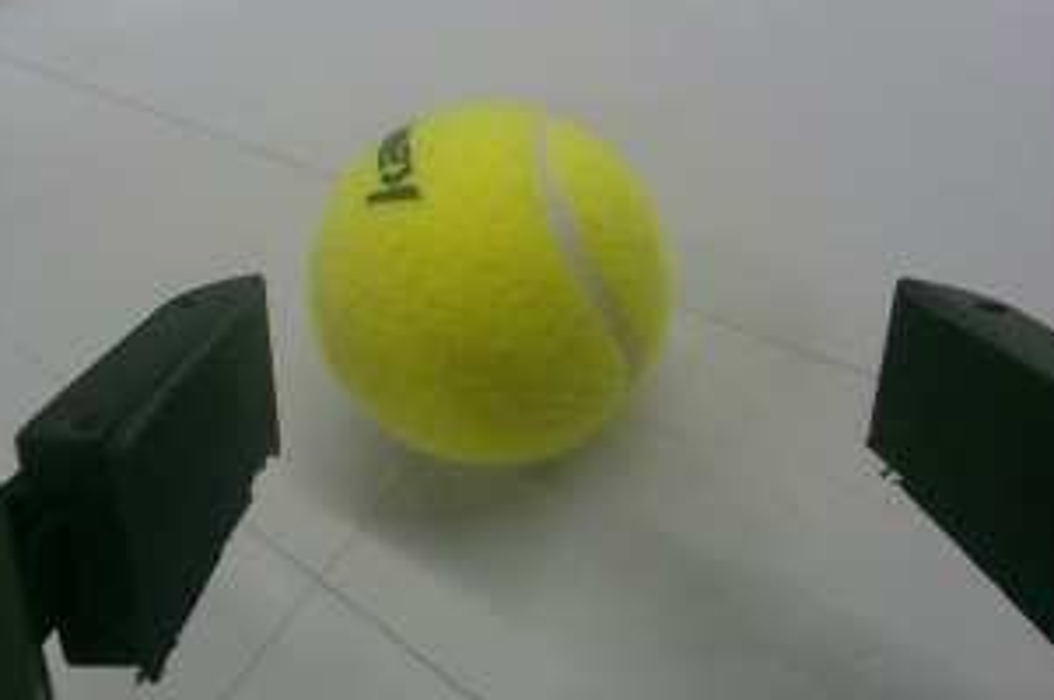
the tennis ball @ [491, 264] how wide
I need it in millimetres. 61
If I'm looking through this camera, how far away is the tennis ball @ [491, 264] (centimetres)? 11.5
